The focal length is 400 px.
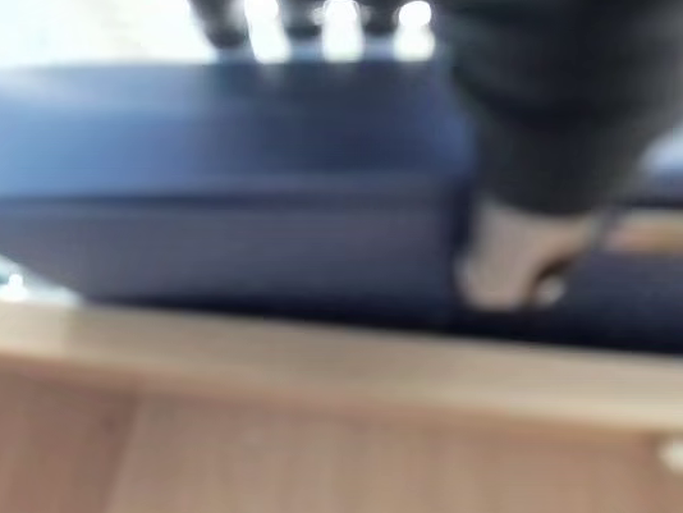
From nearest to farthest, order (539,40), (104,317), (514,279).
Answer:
(539,40) < (514,279) < (104,317)

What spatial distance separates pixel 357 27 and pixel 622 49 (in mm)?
90

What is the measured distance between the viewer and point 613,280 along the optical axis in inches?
5.62

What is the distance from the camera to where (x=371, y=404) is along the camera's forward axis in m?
0.161

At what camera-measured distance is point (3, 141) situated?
0.131 m

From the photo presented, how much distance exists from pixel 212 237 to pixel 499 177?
0.296 ft

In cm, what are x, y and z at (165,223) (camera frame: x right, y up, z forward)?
(-5.5, 1.0, 12.9)

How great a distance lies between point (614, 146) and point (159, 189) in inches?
4.45

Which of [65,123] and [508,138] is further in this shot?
[65,123]

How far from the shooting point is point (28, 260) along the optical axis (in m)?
0.154

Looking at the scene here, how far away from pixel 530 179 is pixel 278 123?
0.073 meters

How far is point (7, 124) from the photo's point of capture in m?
0.134

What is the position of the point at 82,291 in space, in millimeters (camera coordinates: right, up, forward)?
(-110, -15, 174)

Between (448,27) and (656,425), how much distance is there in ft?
0.516

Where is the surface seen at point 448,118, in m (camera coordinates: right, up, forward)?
(0.030, 0.039, 0.117)

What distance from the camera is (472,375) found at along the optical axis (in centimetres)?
15.2

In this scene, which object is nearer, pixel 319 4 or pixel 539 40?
pixel 539 40

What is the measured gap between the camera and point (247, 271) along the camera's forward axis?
0.154 metres

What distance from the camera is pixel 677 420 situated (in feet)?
0.458

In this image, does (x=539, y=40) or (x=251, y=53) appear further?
(x=251, y=53)

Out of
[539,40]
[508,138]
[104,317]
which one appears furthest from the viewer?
[104,317]

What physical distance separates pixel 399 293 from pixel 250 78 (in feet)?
0.302

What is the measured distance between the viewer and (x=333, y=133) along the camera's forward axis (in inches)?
4.72
